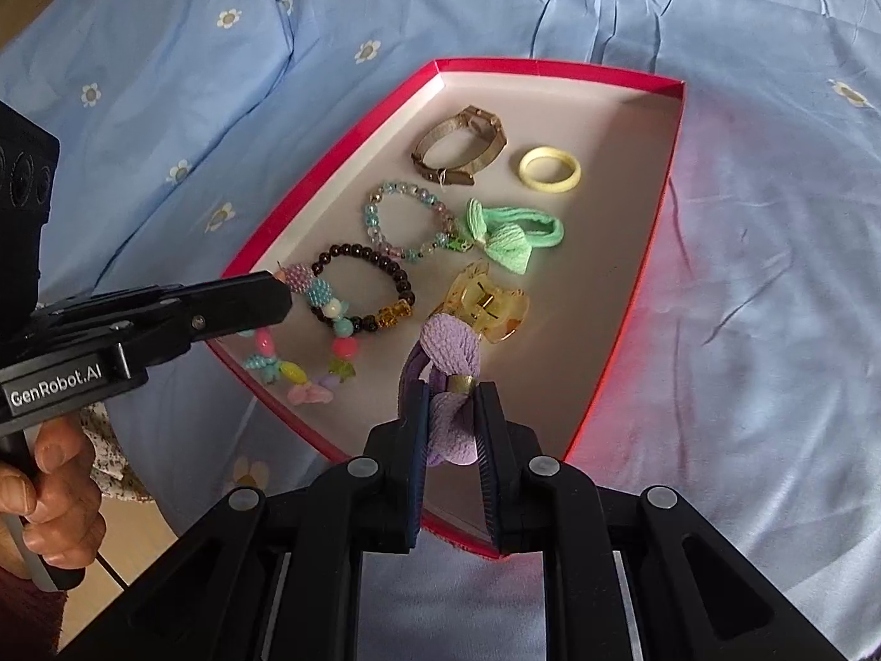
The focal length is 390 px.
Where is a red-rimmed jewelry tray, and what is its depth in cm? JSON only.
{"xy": [617, 120], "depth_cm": 22.6}
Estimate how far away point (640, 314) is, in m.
0.15
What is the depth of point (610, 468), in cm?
12.1
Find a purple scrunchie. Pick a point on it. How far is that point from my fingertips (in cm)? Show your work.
Where the fingertips would meet: at (450, 398), depth ≈ 12.9 cm
Purple scrunchie: at (447, 343), depth ≈ 12.7 cm
Forward = object depth − fingertip depth = 12.7 − 12.9 = -0.2 cm
Right of the fingertips ≈ -0.1 cm
Down from the fingertips ≈ -1.9 cm
Total distance = √(forward² + right² + down²) = √((-0.2)² + (-0.1)² + (-1.9)²) = 1.9 cm
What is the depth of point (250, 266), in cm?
22.4
